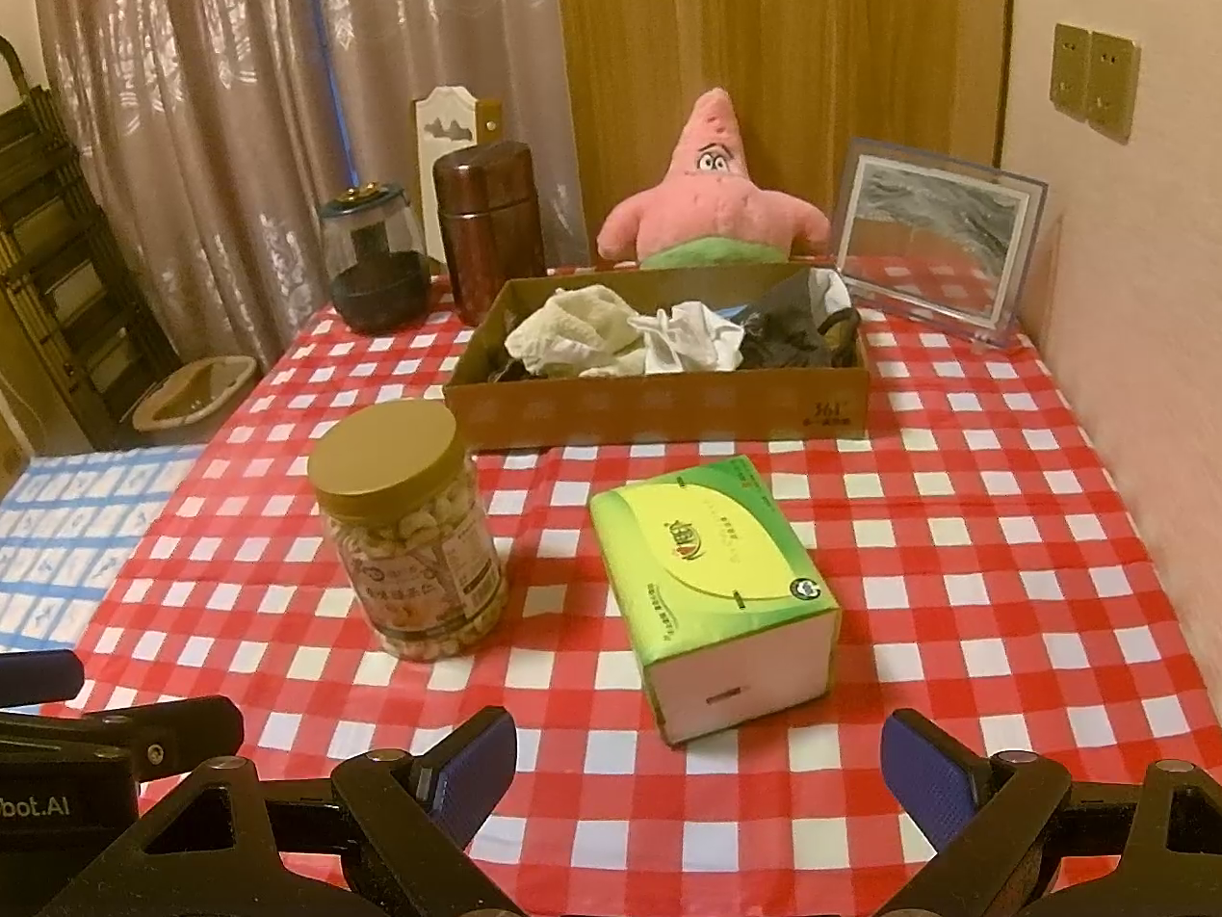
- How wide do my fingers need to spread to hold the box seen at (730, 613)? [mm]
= 96
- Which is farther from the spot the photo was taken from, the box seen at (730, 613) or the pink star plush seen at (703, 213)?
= pink star plush
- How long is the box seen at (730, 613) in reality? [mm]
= 142
